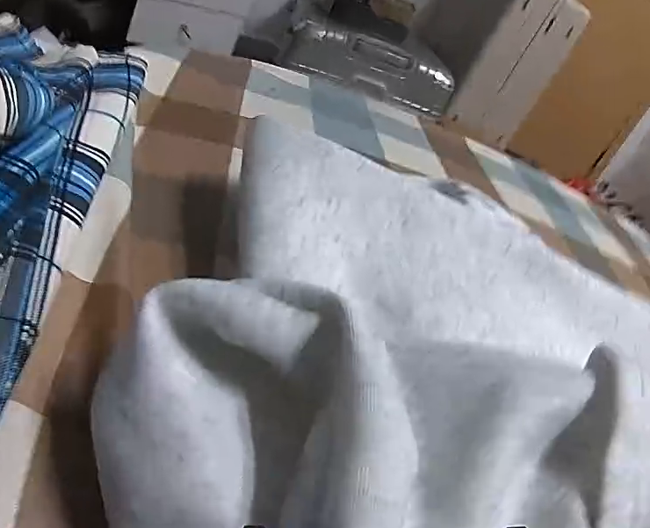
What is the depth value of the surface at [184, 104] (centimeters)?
Depth: 38.2 centimeters.
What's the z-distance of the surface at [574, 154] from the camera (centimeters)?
Maybe 225.4 centimeters.
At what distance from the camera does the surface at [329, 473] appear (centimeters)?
It's roughly 11.4 centimeters from the lens.
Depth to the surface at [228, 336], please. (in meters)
Looks like 0.145 meters.
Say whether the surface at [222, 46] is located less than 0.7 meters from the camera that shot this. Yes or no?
No
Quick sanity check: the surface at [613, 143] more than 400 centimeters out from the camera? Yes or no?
No
